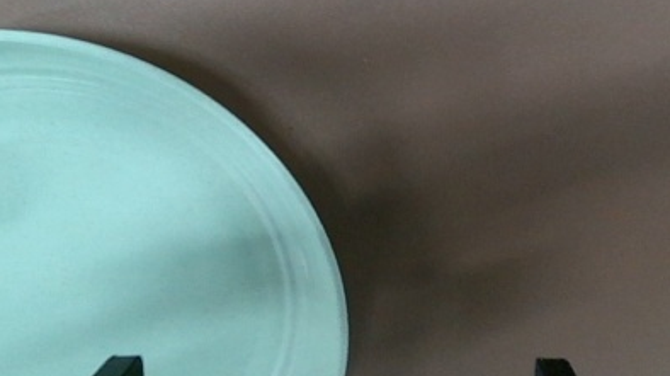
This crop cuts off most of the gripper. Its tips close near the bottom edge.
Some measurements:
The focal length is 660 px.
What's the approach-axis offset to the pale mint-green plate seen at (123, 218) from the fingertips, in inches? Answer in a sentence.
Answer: The forward distance from the fingertips along the approach axis to the pale mint-green plate seen at (123, 218) is 2.2 inches.
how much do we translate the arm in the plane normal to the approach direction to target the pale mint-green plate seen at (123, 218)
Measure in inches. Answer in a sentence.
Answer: Lining up the fingers on the pale mint-green plate seen at (123, 218) means moving them 3.0 inches left and 1.0 inches up.
